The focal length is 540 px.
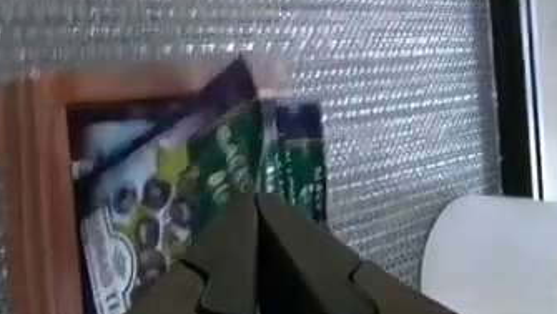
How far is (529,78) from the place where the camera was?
358mm

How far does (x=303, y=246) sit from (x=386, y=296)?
1.7cm

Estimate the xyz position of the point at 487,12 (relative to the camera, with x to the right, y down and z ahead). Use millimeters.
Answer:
(133, -93, 359)

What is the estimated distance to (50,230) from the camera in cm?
13.4

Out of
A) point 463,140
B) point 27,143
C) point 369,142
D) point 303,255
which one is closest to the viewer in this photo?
point 303,255

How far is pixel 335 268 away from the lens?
7.4 centimetres

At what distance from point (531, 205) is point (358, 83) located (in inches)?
4.53

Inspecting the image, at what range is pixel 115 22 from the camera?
19.5cm

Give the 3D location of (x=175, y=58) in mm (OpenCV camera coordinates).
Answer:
(-42, -40, 212)

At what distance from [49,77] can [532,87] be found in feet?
1.042

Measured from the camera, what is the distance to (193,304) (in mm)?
62

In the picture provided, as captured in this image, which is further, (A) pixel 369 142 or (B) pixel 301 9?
(A) pixel 369 142

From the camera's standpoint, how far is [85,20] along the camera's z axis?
7.35 inches

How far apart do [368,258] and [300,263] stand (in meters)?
0.223

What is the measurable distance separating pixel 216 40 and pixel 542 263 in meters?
0.185

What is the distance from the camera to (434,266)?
0.311 m

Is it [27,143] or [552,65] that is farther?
[552,65]

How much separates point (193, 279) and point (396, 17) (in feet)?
0.855

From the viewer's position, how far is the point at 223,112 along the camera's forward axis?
0.508ft

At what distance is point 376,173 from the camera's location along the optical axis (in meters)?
0.294

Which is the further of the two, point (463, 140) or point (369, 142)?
point (463, 140)

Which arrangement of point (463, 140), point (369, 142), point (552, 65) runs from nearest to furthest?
point (369, 142) → point (463, 140) → point (552, 65)

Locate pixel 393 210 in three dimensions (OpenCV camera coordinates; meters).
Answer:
(0.060, 0.028, 0.304)
